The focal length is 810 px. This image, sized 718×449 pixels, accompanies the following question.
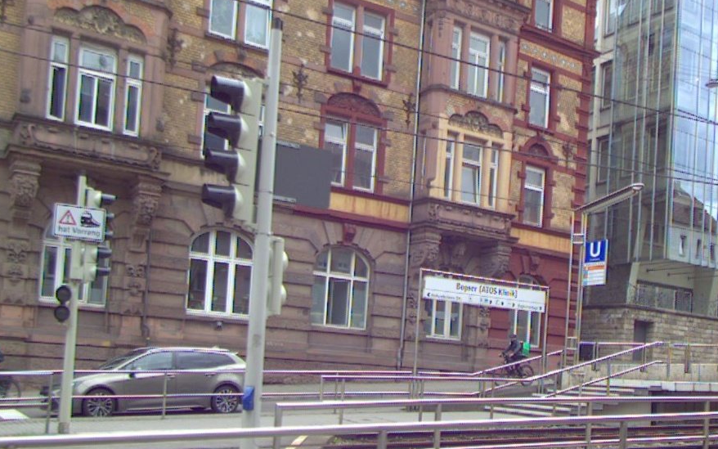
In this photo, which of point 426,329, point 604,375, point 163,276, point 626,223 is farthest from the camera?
point 626,223

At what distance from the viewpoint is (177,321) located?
23.8 metres

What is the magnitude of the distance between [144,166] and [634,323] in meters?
21.8

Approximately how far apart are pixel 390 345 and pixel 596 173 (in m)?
16.8

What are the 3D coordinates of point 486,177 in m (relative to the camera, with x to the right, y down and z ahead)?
(4.62, -1.61, 29.47)

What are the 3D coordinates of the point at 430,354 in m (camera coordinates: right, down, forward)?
(2.52, 4.38, 27.89)

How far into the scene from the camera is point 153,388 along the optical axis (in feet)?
50.1

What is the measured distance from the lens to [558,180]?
105 feet

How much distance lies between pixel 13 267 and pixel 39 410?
21.9ft

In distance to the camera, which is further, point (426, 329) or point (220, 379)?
point (426, 329)

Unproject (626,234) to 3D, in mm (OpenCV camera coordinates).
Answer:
(12150, 434, 36282)

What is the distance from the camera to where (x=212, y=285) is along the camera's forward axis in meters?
25.2

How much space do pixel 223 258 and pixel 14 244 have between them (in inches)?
235

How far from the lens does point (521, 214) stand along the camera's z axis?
31089mm

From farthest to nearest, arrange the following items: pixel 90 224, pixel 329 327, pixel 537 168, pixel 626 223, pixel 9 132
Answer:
pixel 626 223 > pixel 537 168 > pixel 329 327 > pixel 9 132 > pixel 90 224

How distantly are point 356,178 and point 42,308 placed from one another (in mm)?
12989

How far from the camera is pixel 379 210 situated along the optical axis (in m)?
27.4

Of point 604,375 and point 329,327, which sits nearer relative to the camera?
point 604,375

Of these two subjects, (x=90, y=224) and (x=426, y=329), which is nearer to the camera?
(x=90, y=224)

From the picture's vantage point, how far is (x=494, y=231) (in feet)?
93.6

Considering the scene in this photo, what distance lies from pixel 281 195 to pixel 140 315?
17411 mm

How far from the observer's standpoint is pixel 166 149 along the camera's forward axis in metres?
24.1

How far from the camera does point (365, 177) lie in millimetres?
33453
